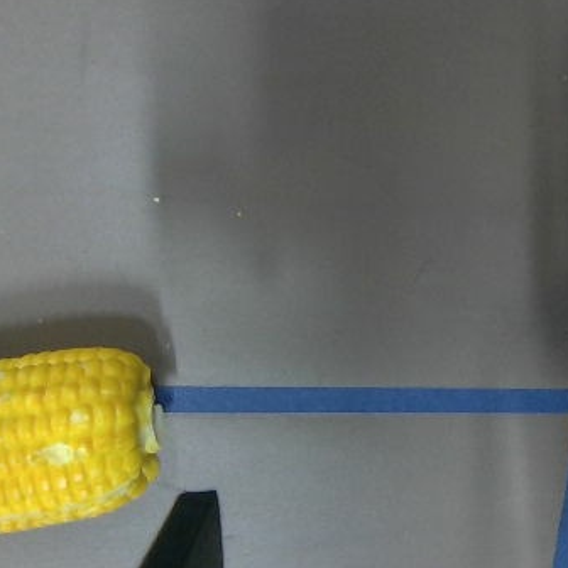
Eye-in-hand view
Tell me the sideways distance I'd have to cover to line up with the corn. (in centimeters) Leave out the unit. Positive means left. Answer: +11.3
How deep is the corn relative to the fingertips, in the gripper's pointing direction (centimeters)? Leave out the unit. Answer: 5.6
